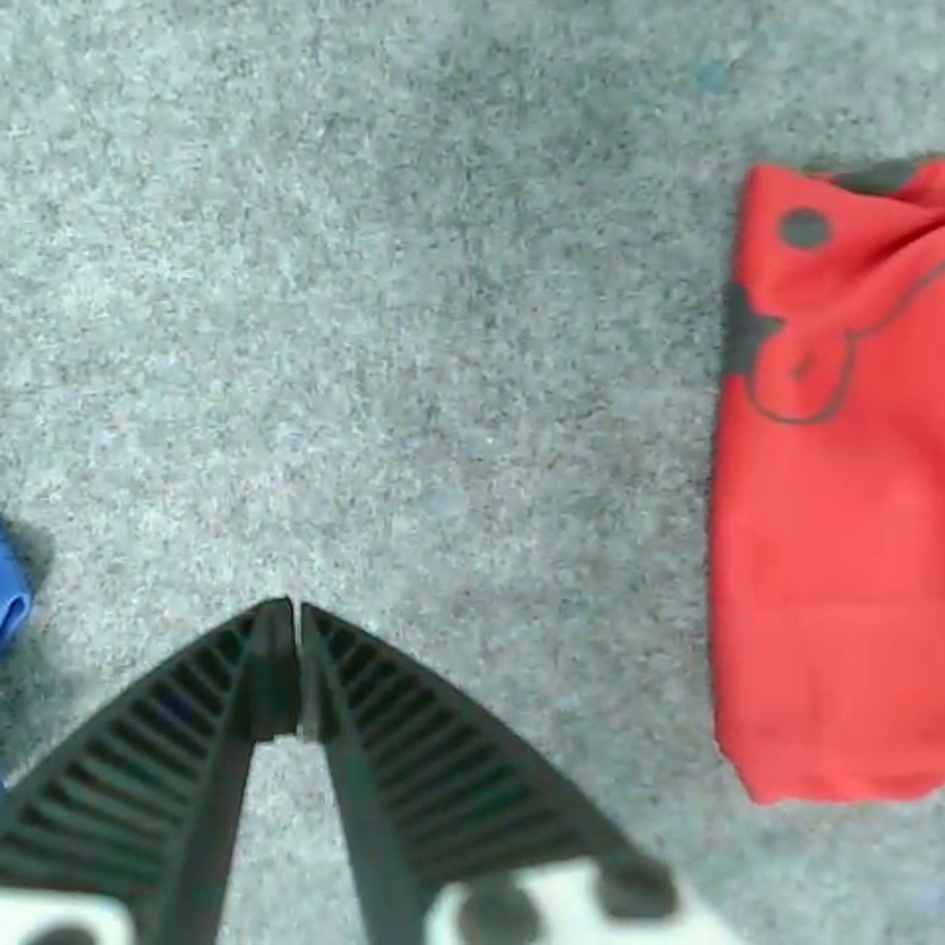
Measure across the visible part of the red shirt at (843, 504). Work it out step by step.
Physical size ≈ 15.5 cm
Opposite edges: (843, 174), (843, 802)
Apparent size = 802 − 174 = 628 px
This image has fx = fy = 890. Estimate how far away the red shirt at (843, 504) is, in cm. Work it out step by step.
Distance = focal length × physical size / apparent size = 890 × 15.5 / 628 = 22.0 cm
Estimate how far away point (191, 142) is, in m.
0.210
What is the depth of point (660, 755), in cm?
24.5
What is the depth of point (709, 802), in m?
0.248
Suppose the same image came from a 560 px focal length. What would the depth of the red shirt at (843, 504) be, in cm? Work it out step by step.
Distance = focal length × physical size / apparent size = 560 × 15.5 / 628 = 13.8 cm
